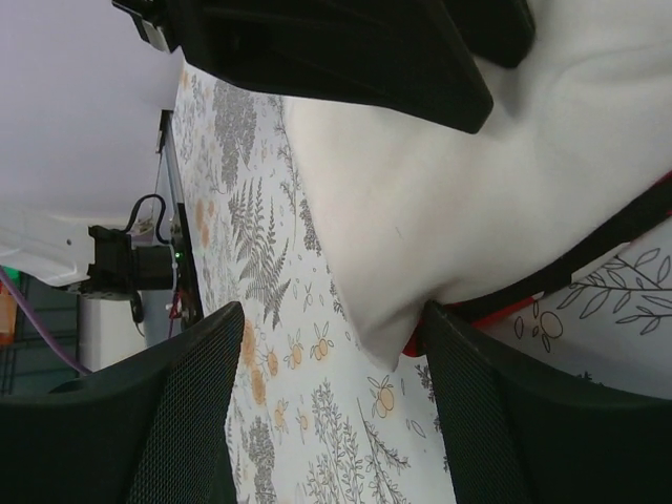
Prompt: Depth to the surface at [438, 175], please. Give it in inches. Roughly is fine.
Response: 5in

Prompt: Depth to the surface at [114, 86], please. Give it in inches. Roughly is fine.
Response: 25in

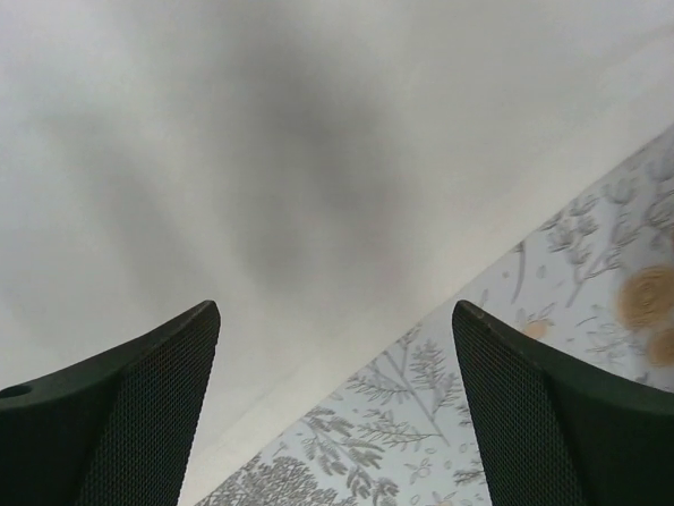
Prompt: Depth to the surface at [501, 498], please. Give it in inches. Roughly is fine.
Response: 4in

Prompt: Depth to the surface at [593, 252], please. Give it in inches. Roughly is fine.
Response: 9in

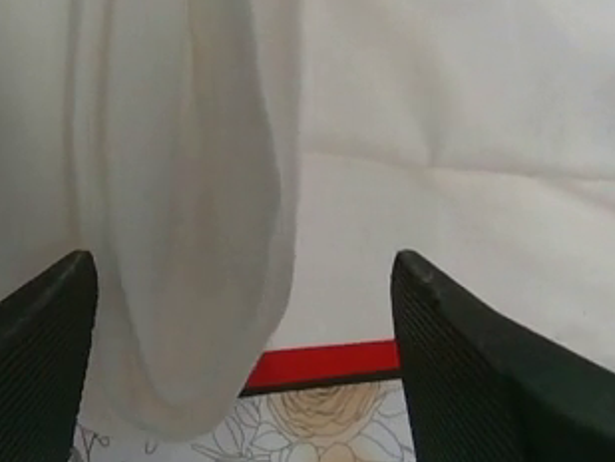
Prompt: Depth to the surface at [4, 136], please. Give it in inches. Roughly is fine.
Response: 7in

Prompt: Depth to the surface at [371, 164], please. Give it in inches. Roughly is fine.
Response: 9in

